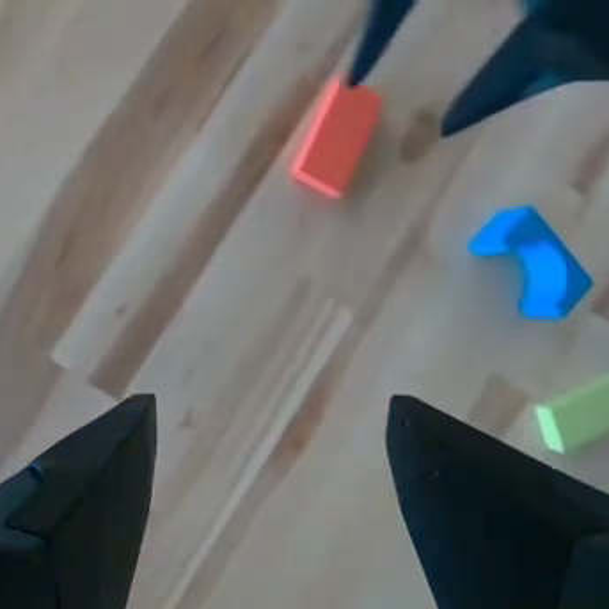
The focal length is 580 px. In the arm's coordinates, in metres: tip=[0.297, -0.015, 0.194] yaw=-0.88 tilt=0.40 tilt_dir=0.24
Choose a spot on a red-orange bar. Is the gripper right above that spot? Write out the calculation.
Red-orange bar: at (338, 141)
Spot straight below the gripper: (182, 365)
Error right in the image ~ 0.084 m
Error up in the image ~ 0.122 m
Image right, in the arm's axes = (cos(yaw), sin(yaw)) = (cos(-0.88), sin(-0.88)) = (0.637, -0.771)
Image up, in the arm's axes = (-sin(yaw), cos(yaw)) = (0.771, 0.637)
Move = error right * image right + error up * image up = 0.084 * (0.637, -0.771) + 0.122 * (0.771, 0.637) = (0.148, 0.013) m
Target = tip + move = (0.297, -0.015) + (0.148, 0.013) = (0.445, -0.002) m
Length of the move = sqrt(0.148**2 + 0.013**2) = 0.149 m
Lined up (within 0.02 m)? 0.149 >= 0.02, so no
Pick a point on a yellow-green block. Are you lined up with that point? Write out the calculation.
Yellow-green block: at (593, 409)
Spot straight below the gripper: (182, 365)
Error right in the image ~ 0.251 m
Error up in the image ~ -0.030 m
Image right, in the arm's axes = (cos(yaw), sin(yaw)) = (cos(-0.88), sin(-0.88)) = (0.637, -0.771)
Image up, in the arm's axes = (-sin(yaw), cos(yaw)) = (0.771, 0.637)
Move = error right * image right + error up * image up = 0.251 * (0.637, -0.771) + (-0.030) * (0.771, 0.637) = (0.137, -0.213) m
Target = tip + move = (0.297, -0.015) + (0.137, -0.213) = (0.434, -0.228) m
Length of the move = sqrt(0.137**2 + (-0.213)**2) = 0.253 m
Lined up (within 0.02 m)? 0.253 >= 0.02, so no
